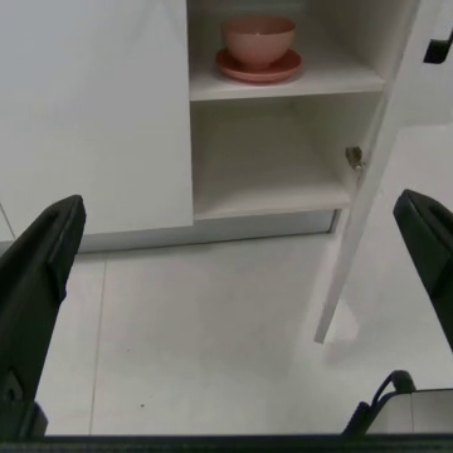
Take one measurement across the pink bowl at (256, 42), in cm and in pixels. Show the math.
Real size ≈ 12.4 cm
Opposite edges: (224, 42), (291, 42)
Apparent size = 291 − 224 = 67 px
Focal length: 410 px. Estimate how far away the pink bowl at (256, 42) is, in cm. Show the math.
Depth = focal length × real size / apparent size = 410 × 12.4 / 67 = 75.9 cm
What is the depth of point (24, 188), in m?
0.792
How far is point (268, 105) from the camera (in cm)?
120.3
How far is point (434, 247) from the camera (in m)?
0.108
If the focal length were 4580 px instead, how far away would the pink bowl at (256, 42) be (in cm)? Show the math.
Depth = focal length × real size / apparent size = 4580 × 12.4 / 67 = 847.6 cm
